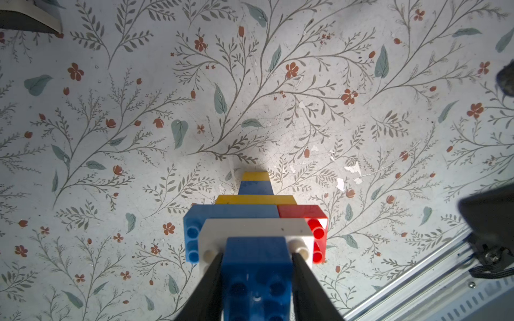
Query: Current distance from fingertips to the blue brick at column 256, row 264?
Result: 2.3 cm.
